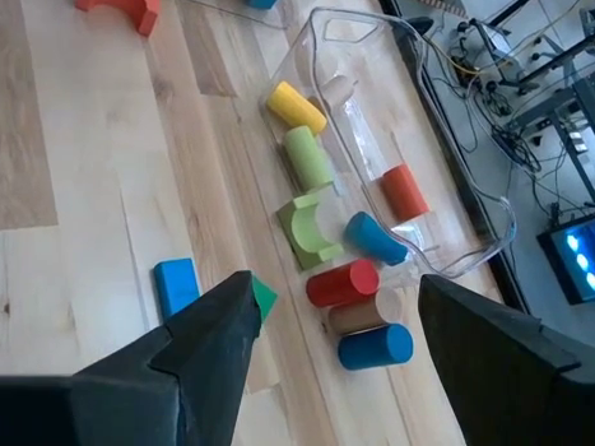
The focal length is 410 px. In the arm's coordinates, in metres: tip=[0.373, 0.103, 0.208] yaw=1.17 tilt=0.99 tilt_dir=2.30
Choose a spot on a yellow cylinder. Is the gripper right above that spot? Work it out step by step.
Yellow cylinder: at (294, 105)
Going straight down, the gripper lands at: (142, 376)
Error right in the image ≈ 0.089 m
Error up in the image ≈ 0.253 m
Image right, in the arm's axes = (cos(yaw), sin(yaw)) = (cos(1.17), sin(1.17)) = (0.390, 0.921)
Image up, in the arm's axes = (-sin(yaw), cos(yaw)) = (-0.921, 0.390)
Move = error right × image right + error up × image up = 0.089 × (0.390, 0.921) + 0.253 × (-0.921, 0.390) = (-0.198, 0.181) m
Goal = tip + move = (0.373, 0.103) + (-0.198, 0.181) = (0.175, 0.284) m
Distance to move = √((-0.198)² + 0.181²) = 0.268 m
Lined up (within 0.02 m)? 0.268 ≥ 0.02, so no
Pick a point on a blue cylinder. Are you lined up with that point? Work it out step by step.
Blue cylinder: at (373, 348)
Going straight down, the gripper lands at: (142, 376)
Error right in the image ≈ 0.165 m
Error up in the image ≈ 0.030 m
Image right, in the arm's axes = (cos(yaw), sin(yaw)) = (cos(1.17), sin(1.17)) = (0.390, 0.921)
Image up, in the arm's axes = (-sin(yaw), cos(yaw)) = (-0.921, 0.390)
Move = error right × image right + error up × image up = 0.165 × (0.390, 0.921) + 0.030 × (-0.921, 0.390) = (0.037, 0.164) m
Goal = tip + move = (0.373, 0.103) + (0.037, 0.164) = (0.410, 0.267) m
Distance to move = √(0.037² + 0.164²) = 0.168 m
Lined up (within 0.02 m)? 0.168 ≥ 0.02, so no
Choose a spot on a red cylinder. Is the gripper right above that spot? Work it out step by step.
Red cylinder: at (342, 283)
Going straight down, the gripper lands at: (142, 376)
Error right in the image ≈ 0.133 m
Error up in the image ≈ 0.077 m
Image right, in the arm's axes = (cos(yaw), sin(yaw)) = (cos(1.17), sin(1.17)) = (0.390, 0.921)
Image up, in the arm's axes = (-sin(yaw), cos(yaw)) = (-0.921, 0.390)
Move = error right × image right + error up × image up = 0.133 × (0.390, 0.921) + 0.077 × (-0.921, 0.390) = (-0.019, 0.153) m
Goal = tip + move = (0.373, 0.103) + (-0.019, 0.153) = (0.354, 0.256) m
Distance to move = √((-0.019)² + 0.153²) = 0.154 m
Lined up (within 0.02 m)? 0.154 ≥ 0.02, so no
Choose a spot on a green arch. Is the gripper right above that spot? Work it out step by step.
Green arch: at (308, 230)
Going straight down, the gripper lands at: (142, 376)
Error right in the image ≈ 0.120 m
Error up in the image ≈ 0.134 m
Image right, in the arm's axes = (cos(yaw), sin(yaw)) = (cos(1.17), sin(1.17)) = (0.390, 0.921)
Image up, in the arm's axes = (-sin(yaw), cos(yaw)) = (-0.921, 0.390)
Move = error right × image right + error up × image up = 0.120 × (0.390, 0.921) + 0.134 × (-0.921, 0.390) = (-0.077, 0.163) m
Goal = tip + move = (0.373, 0.103) + (-0.077, 0.163) = (0.296, 0.266) m
Distance to move = √((-0.077)² + 0.163²) = 0.180 m
Lined up (within 0.02 m)? 0.180 ≥ 0.02, so no
